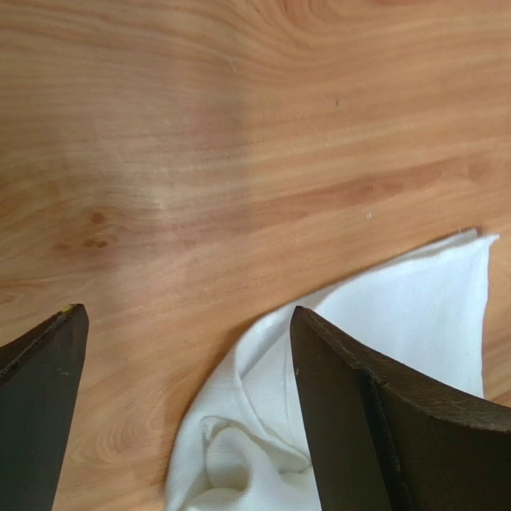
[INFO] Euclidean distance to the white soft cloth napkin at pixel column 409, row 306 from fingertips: 7.6 inches
